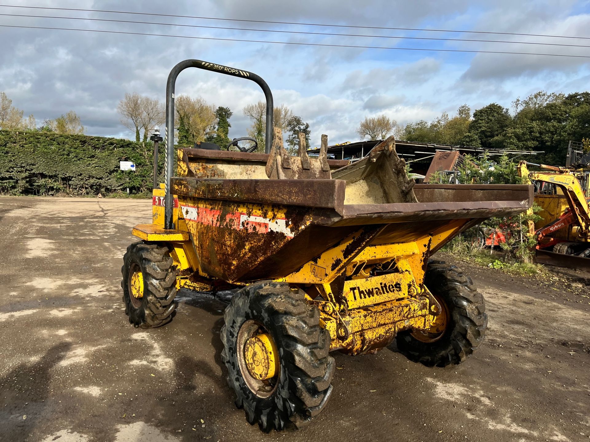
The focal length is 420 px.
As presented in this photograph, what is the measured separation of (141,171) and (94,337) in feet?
60.8

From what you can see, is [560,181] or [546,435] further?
[560,181]

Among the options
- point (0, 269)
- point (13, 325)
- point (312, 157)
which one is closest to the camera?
point (312, 157)

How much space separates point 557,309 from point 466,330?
3222 mm

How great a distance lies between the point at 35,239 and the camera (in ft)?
29.8

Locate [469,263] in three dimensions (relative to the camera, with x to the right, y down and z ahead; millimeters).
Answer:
(3439, 838, 8180)

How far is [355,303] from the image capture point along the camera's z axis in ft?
9.68

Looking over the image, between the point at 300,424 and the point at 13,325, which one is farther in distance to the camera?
the point at 13,325

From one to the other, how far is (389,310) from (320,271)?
2.10 ft

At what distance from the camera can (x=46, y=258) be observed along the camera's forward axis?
7.41 metres

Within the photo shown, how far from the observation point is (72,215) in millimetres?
13133

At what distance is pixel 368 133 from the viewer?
50219 millimetres

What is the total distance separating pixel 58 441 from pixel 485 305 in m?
5.02

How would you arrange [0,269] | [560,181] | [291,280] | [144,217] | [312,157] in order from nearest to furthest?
[291,280] < [312,157] < [0,269] < [560,181] < [144,217]

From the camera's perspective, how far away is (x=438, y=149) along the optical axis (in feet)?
61.7

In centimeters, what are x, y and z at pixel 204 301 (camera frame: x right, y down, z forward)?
(-116, 104, 533)

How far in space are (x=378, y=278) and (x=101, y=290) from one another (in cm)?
411

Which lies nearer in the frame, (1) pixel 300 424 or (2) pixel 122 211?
(1) pixel 300 424

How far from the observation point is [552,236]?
916 centimetres

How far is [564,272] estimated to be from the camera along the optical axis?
25.8 feet

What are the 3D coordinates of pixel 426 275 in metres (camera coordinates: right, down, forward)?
(1.13, 0.47, 3.58)

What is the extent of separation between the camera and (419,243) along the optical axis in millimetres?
3207

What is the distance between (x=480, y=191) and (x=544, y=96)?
4663cm
